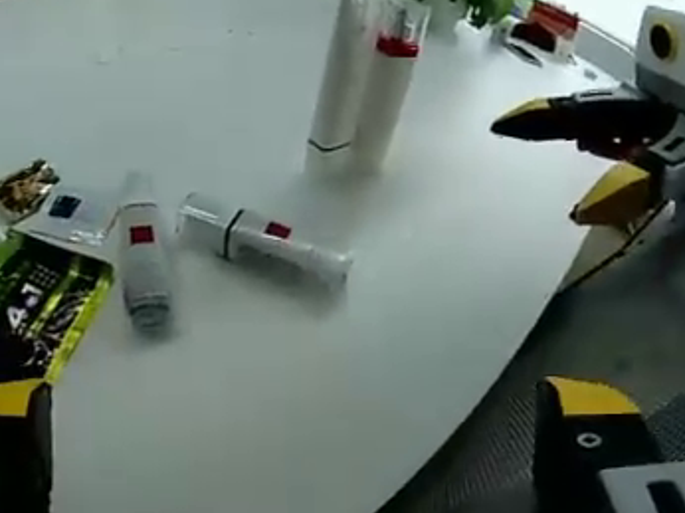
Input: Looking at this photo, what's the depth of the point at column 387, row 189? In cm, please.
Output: Looks like 39.1 centimeters.
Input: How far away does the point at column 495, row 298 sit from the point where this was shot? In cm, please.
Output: 32.3 centimeters, roughly.
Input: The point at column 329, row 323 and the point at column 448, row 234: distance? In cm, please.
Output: Around 15.2 centimeters.
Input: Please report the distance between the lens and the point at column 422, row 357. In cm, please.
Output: Somewhere near 26.9 centimeters.
